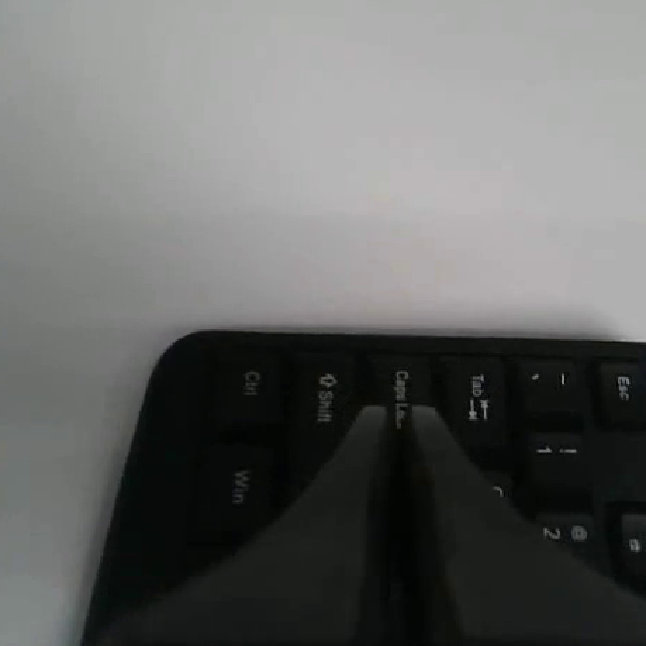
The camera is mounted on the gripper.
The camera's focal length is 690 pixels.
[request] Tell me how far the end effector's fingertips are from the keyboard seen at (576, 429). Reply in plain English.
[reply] I estimate 7.0 centimetres.
